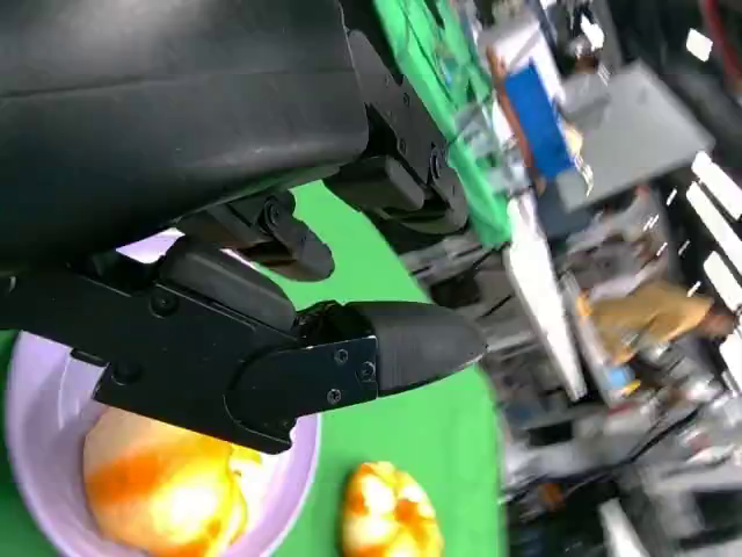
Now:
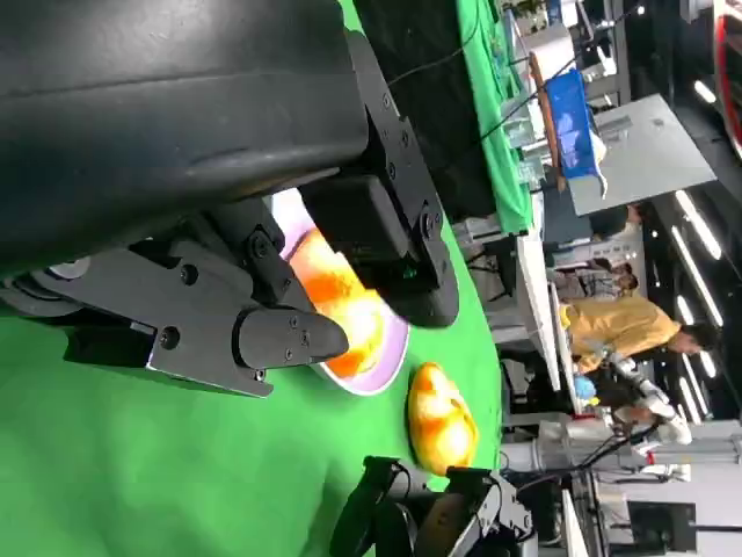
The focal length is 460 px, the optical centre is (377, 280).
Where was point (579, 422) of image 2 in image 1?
[614, 416]
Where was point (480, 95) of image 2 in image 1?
[429, 110]
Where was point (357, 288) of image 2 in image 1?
[171, 466]
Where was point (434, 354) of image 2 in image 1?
[384, 436]
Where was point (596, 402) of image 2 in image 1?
[635, 386]
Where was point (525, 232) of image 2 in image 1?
[509, 244]
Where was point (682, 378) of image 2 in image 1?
[723, 346]
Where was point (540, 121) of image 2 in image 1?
[504, 122]
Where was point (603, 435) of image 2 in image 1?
[642, 427]
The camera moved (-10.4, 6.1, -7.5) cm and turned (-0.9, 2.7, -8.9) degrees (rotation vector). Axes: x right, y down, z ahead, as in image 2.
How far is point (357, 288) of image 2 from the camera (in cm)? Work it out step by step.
Same point in image 1: (171, 466)
Lens distortion: small
With the camera's turn undone = (171, 466) rotated by (0.9, -2.7, 8.9) degrees = (119, 426)
Disparity in x = 119 - 357 = -238 px
Pixels from centre = 119 - 377 = -258 px
Depth = (focal length * move right - pixels from centre * move ahead) / disparity = (460 * (-10.4) - (-258) * (-7.5)) / (-238) = (-4784 - 1935) / (-238) = -6719 / (-238) = 28.2 cm
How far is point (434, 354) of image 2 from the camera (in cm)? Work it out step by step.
Same point in image 1: (384, 436)
Lens distortion: small
With the camera's turn undone = (384, 436) rotated by (0.9, -2.7, 8.9) degrees = (339, 426)
Disparity in x = 339 - 434 = -95 px
Pixels from centre = 339 - 377 = -38 px
Depth = (focal length * move right - pixels from centre * move ahead) / disparity = (460 * (-10.4) - (-38) * (-7.5)) / (-95) = (-4784 - 285) / (-95) = -5069 / (-95) = 53.4 cm
